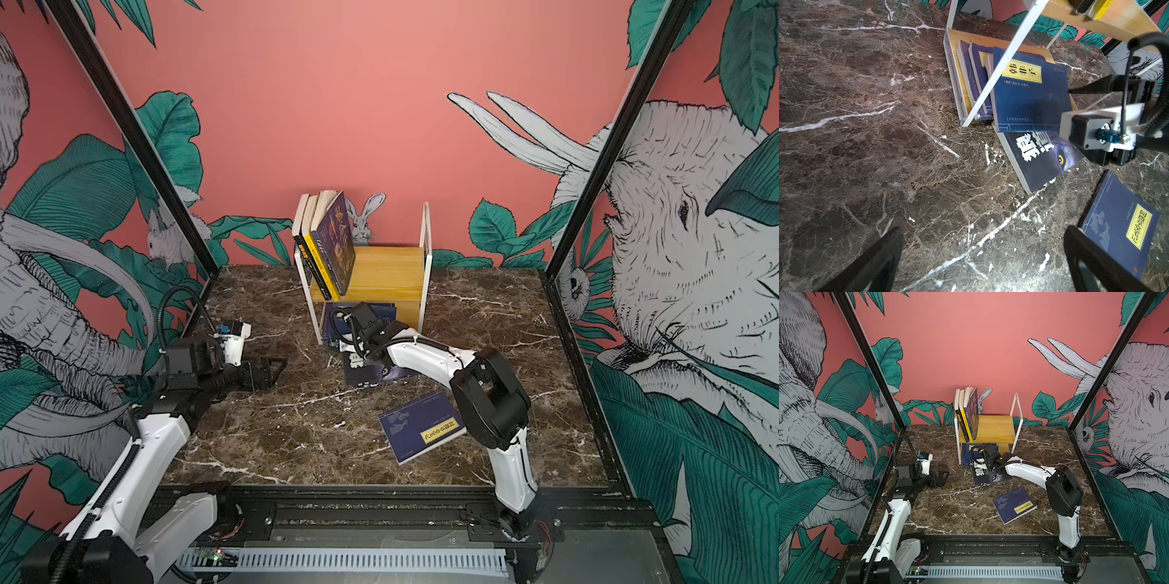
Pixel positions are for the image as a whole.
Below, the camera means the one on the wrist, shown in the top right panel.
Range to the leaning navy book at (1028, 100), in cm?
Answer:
about 29.0 centimetres
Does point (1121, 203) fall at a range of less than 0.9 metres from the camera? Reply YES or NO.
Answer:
YES
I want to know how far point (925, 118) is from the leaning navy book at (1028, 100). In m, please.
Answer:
about 0.185 metres
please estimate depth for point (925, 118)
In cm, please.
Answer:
about 28.8 centimetres
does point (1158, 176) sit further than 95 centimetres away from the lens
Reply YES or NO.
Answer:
NO
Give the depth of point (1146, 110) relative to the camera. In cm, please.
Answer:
about 18.0 centimetres
